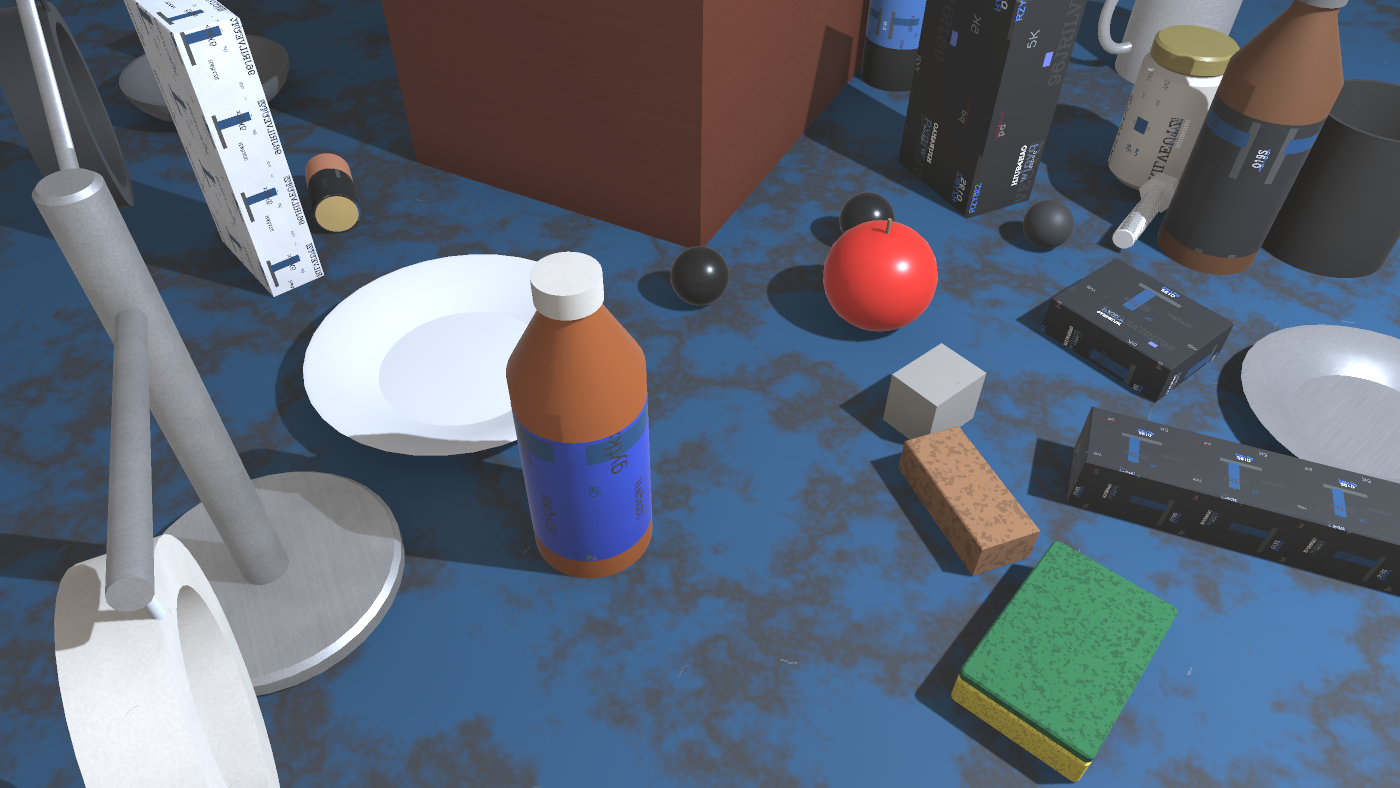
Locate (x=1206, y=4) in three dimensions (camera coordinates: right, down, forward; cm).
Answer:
(43.6, -33.5, 82.5)

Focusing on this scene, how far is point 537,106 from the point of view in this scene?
68.4cm

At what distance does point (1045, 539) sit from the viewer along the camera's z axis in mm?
516

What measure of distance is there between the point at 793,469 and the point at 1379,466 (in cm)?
33.7

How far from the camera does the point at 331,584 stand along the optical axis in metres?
0.474

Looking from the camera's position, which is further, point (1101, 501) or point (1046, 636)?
point (1101, 501)

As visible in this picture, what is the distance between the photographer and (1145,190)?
739 millimetres

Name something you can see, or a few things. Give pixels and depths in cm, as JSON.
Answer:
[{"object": "plate", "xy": [424, 356], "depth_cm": 60.9}, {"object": "battery", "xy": [332, 193], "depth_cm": 68.9}]

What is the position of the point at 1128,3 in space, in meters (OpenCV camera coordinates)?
(0.459, -0.419, 1.027)

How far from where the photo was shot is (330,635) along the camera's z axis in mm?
454

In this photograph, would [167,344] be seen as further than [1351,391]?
No

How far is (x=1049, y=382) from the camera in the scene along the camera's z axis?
0.604 meters

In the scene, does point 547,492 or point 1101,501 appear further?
point 1101,501

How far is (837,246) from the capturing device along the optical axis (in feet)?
2.008

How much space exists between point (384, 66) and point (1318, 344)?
2.630 ft

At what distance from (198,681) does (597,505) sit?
184 millimetres

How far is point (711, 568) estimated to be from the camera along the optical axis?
0.500 m

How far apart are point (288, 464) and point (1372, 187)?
27.93 inches
